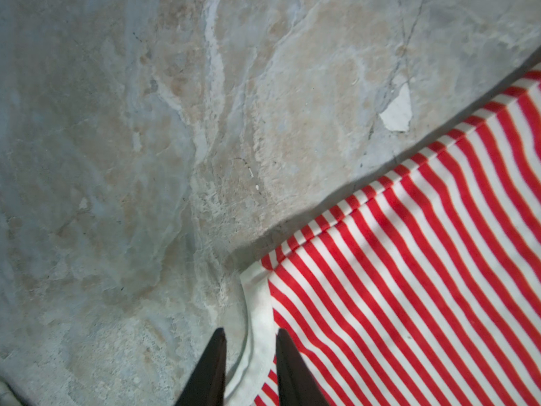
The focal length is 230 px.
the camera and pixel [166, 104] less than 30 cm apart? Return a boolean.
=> True
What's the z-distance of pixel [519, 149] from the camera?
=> Somewhere near 11.9 cm.
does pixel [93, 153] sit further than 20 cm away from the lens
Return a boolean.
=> False
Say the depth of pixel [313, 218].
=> 13.3 cm.
